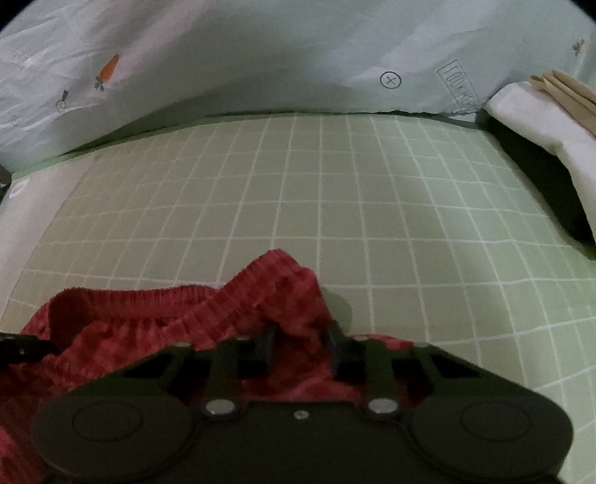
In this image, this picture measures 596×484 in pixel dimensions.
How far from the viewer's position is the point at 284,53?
296 millimetres

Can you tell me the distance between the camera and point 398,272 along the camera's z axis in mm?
201

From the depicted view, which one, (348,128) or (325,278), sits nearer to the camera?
(325,278)

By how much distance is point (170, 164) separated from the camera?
0.319 meters

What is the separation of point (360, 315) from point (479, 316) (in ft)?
0.299

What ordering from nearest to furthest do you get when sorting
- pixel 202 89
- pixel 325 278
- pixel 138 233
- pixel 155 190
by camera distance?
pixel 325 278 → pixel 138 233 → pixel 155 190 → pixel 202 89

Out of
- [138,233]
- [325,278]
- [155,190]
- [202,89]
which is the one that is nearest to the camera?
[325,278]

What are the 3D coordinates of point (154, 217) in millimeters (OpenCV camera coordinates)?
(-157, -42, 258)

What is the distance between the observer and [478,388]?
0.182 ft

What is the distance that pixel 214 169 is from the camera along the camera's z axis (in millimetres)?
300

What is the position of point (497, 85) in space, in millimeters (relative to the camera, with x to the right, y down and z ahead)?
(304, -272, 295)

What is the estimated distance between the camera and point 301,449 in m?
0.043

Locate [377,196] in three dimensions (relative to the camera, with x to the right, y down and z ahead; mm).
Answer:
(69, -59, 256)

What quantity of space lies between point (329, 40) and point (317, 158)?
0.564ft

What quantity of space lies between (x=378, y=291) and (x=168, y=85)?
1.318 feet

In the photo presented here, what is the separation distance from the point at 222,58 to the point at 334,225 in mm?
287

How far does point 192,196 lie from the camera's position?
27.3 centimetres

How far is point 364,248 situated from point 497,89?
377 mm

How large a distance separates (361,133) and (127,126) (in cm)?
38.9

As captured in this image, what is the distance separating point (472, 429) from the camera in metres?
0.042

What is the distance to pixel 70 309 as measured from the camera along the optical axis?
143 mm

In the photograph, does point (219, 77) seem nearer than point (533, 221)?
No

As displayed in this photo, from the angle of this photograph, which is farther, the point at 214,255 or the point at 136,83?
the point at 136,83
